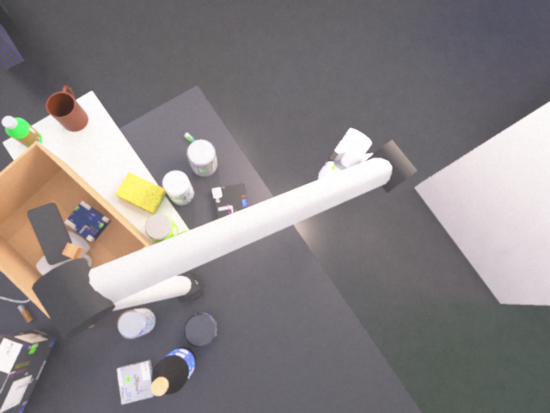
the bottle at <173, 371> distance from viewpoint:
85.1 cm
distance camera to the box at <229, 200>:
114.0 cm
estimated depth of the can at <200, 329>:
105.4 cm
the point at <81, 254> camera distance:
103.8 cm
